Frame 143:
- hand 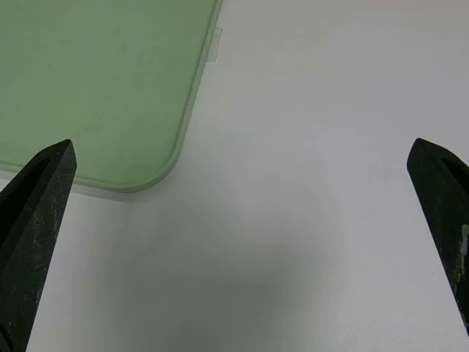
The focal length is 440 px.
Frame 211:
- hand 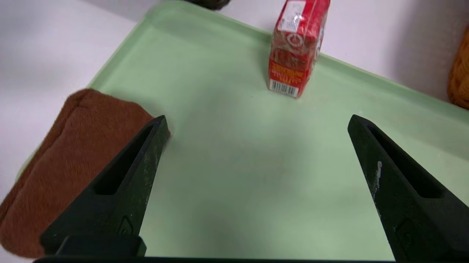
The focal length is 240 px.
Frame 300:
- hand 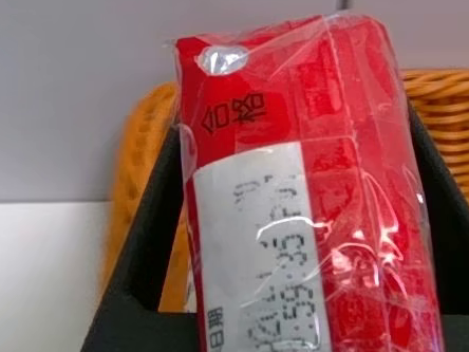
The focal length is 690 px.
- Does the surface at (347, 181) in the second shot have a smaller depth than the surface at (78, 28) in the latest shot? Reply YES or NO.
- YES
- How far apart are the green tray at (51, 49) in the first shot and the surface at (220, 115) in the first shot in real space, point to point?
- 14.1 centimeters
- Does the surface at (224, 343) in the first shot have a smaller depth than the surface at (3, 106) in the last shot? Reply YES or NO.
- YES
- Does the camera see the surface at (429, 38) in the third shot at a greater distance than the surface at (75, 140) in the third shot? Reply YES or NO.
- NO
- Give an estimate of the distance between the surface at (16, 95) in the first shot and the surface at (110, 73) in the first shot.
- 7.0 centimeters
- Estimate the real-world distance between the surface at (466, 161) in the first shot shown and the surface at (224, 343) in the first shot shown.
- 17.6 centimeters
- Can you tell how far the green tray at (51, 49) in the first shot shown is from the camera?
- 31.5 centimeters
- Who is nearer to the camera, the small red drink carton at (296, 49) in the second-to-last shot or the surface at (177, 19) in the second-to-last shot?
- The small red drink carton at (296, 49) in the second-to-last shot
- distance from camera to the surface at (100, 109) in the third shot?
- 29.9 centimeters
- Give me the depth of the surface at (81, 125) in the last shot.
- 30.6 centimeters
